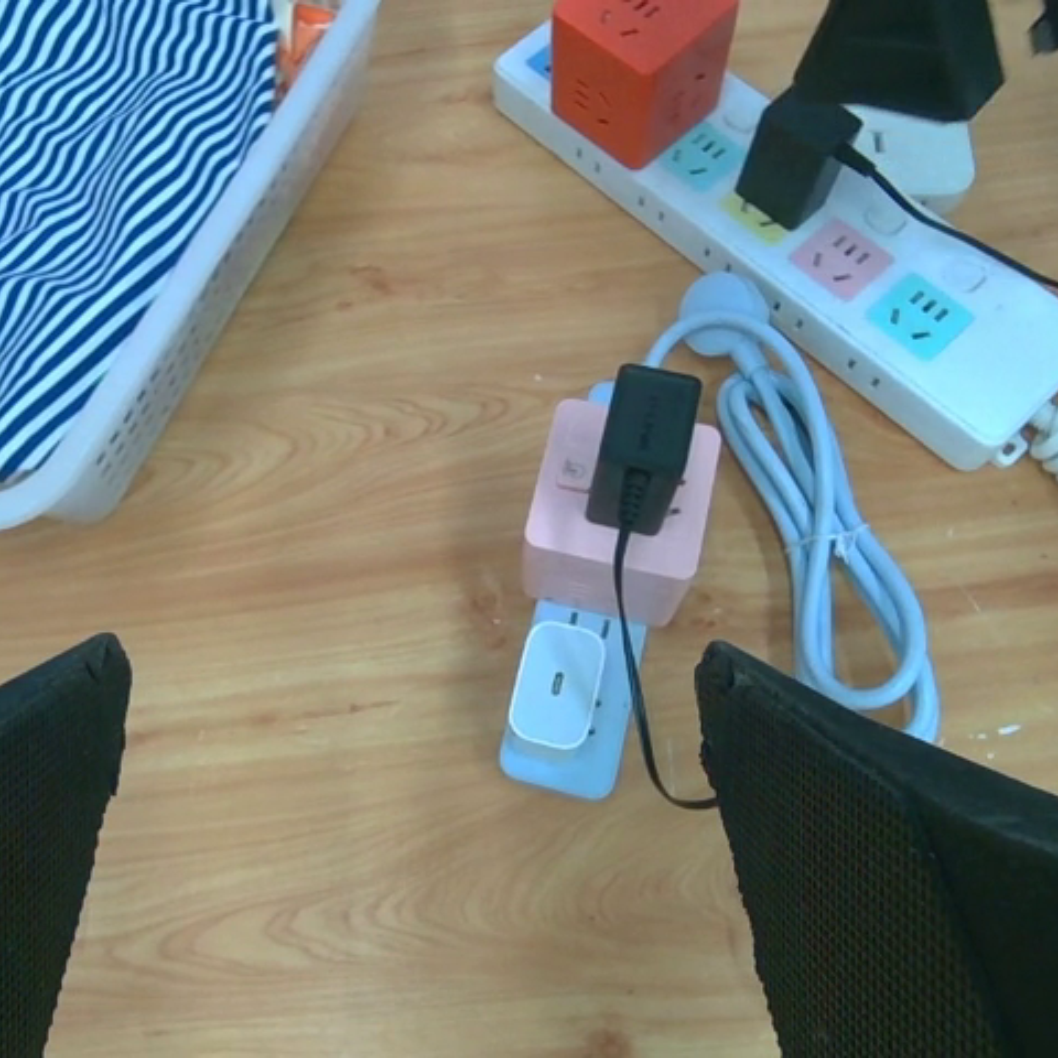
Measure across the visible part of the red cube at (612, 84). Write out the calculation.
Actual span ≈ 7.7 cm
Edge pixels: (552, 84), (721, 84)
Span in the image = 721 - 552 = 169 px
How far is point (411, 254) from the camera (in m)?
0.477
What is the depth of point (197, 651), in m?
0.414
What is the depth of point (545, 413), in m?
0.439
